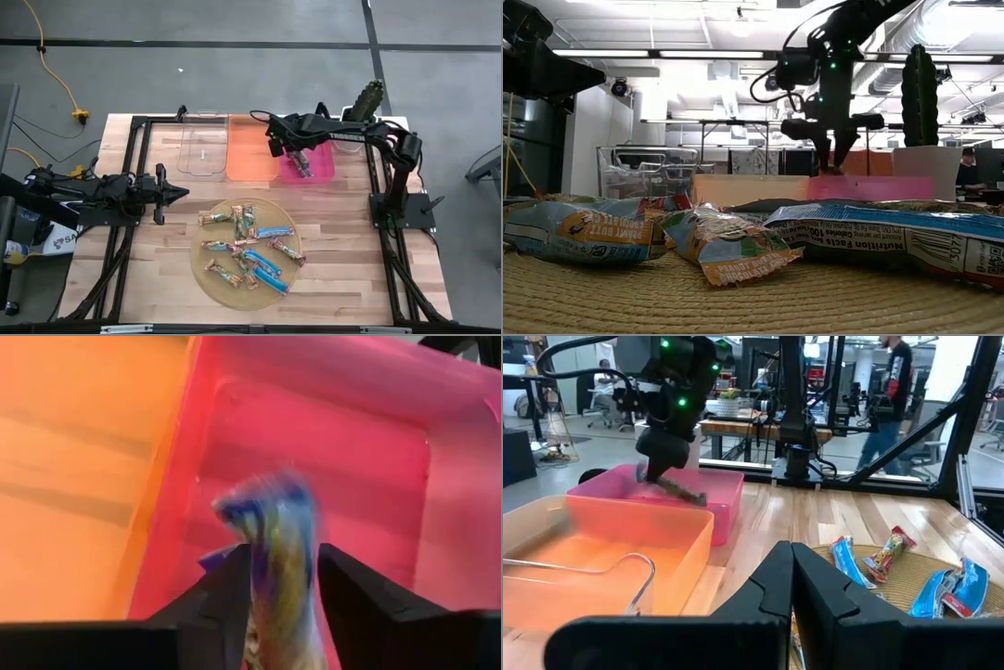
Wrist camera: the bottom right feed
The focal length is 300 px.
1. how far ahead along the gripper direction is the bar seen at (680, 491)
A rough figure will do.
36 centimetres.
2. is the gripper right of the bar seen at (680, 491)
yes
